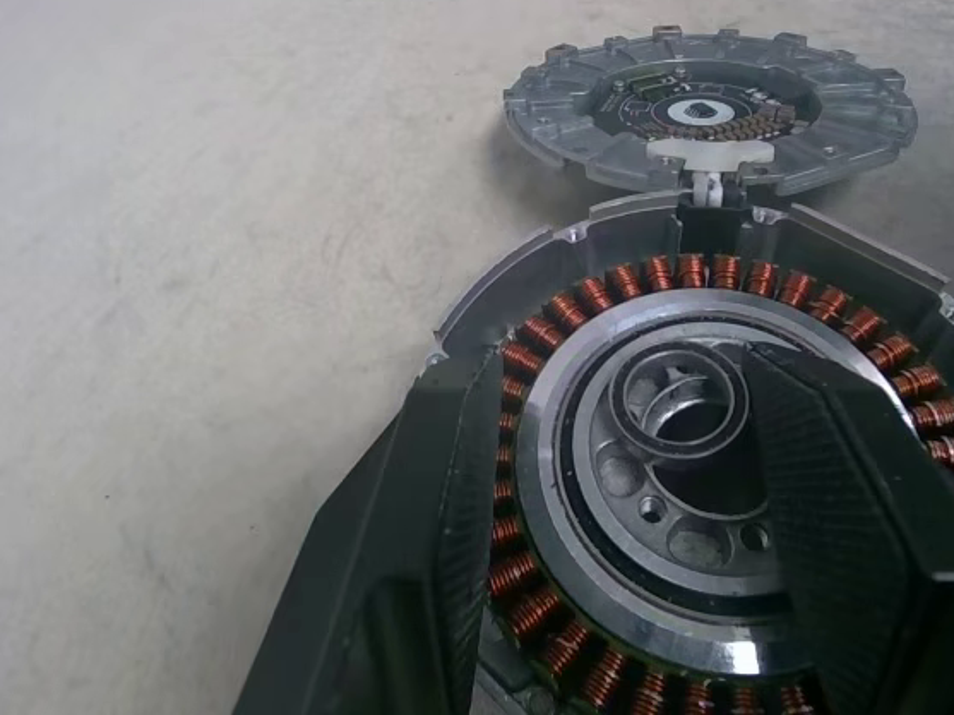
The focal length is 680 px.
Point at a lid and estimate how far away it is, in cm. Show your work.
Pixel: (668, 110)
Opposite edges: (503, 104), (915, 129)
Apparent size = √((915 − 503)² + (129 − 104)²) = 413 px
Real size ≈ 8.6 cm
Depth = focal length × real size ÷ apparent size = 680 × 8.6 ÷ 413 = 14.2 cm
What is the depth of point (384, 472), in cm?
6.8
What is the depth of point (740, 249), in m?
0.12
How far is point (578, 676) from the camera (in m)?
0.09
